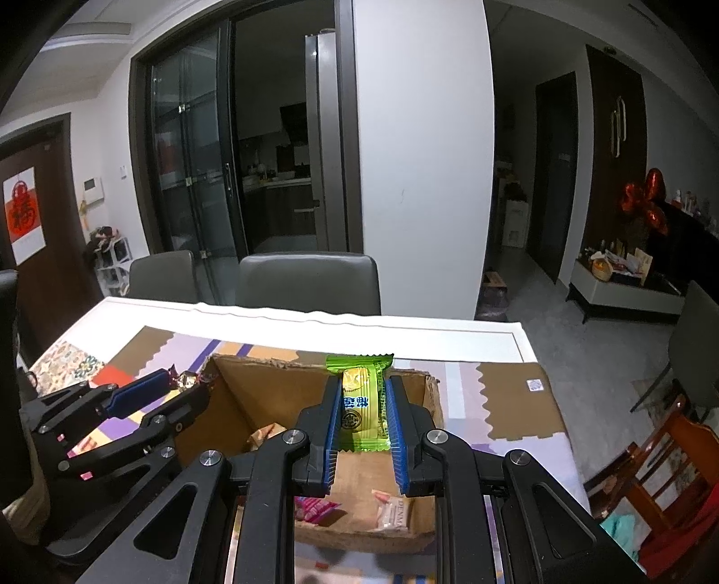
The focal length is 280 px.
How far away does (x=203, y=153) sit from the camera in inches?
48.81

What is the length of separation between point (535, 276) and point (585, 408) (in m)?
1.655

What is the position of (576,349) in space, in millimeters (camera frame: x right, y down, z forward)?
(1422, 268, 1444)

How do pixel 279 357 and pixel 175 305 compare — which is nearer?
pixel 279 357

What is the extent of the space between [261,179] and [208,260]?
2.093 m

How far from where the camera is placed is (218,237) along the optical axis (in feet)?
5.051

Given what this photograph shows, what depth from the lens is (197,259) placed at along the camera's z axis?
5.349 feet

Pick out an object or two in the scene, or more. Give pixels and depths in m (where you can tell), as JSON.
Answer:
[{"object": "wooden chair", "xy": [665, 471]}, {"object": "candy", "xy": [187, 379], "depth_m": 0.155}, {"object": "green snack packet", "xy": [361, 404], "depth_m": 0.109}]

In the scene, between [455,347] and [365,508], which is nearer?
[365,508]

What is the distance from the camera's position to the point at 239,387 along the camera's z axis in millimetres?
284

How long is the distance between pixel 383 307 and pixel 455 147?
0.878 metres

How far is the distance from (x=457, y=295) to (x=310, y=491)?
139.0 centimetres

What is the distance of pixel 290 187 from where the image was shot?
10.037ft

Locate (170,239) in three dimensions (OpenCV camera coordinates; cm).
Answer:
(-138.0, -50.0, 158.6)

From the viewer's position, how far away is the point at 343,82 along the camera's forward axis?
0.897 metres

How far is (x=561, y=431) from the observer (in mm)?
304

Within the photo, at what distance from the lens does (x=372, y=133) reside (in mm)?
1011

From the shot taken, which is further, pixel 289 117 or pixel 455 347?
pixel 289 117
